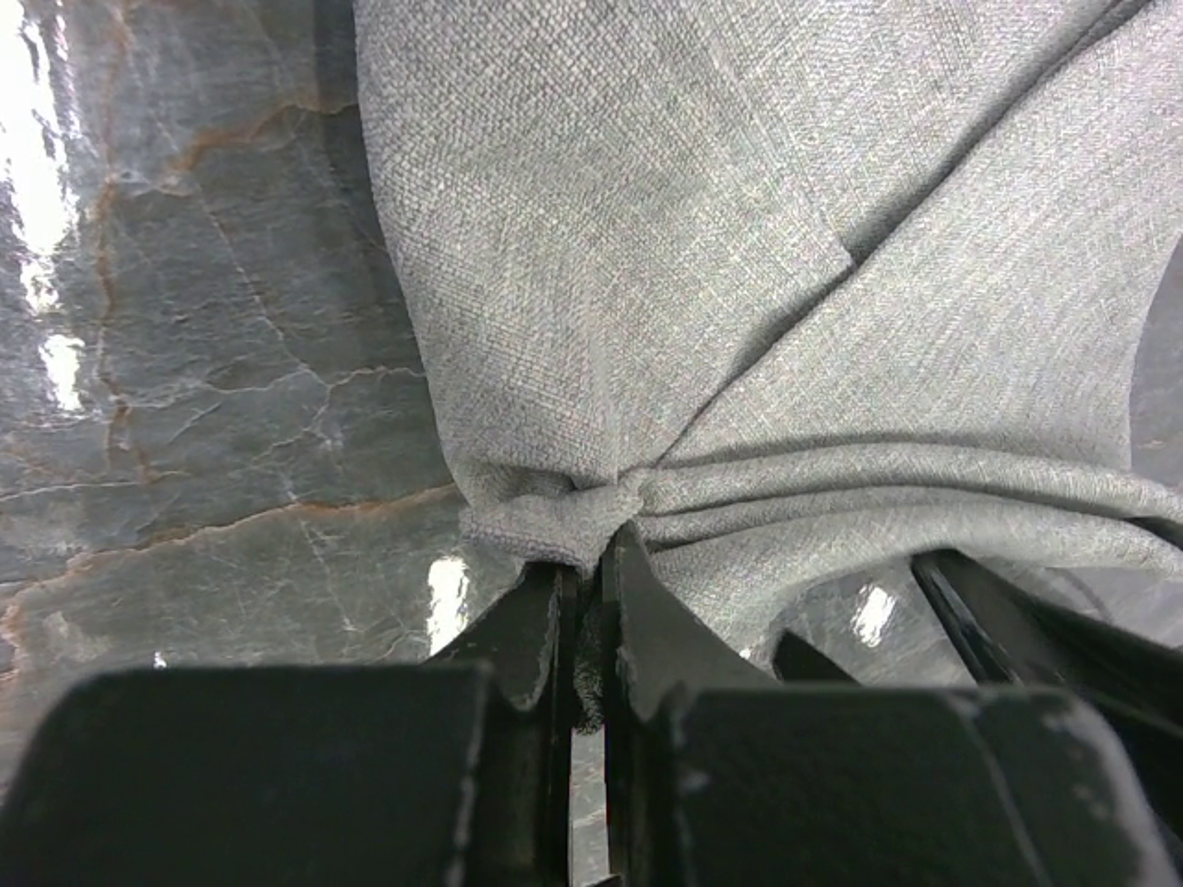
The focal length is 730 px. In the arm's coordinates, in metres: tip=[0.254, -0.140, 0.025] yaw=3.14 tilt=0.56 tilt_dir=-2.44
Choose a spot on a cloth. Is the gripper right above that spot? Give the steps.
Cloth: at (779, 285)
Spot straight below the gripper: (560, 493)
Error right in the picture ≈ 0.051 m
Error up in the picture ≈ 0.042 m
Picture right, in the arm's axes = (cos(yaw), sin(yaw)) = (cos(3.14), sin(3.14)) = (-1.000, 0.002)
Picture up, in the arm's axes = (-sin(yaw), cos(yaw)) = (-0.002, -1.000)
Move = error right · picture right + error up · picture up = 0.051 · (-1.000, 0.002) + 0.042 · (-0.002, -1.000) = (-0.051, -0.042) m
Goal = tip + move = (0.254, -0.140) + (-0.051, -0.042) = (0.203, -0.182) m
Distance to move = √((-0.051)² + (-0.042)²) = 0.066 m
Lined up (within 0.02 m)? 0.066 ≥ 0.02, so no
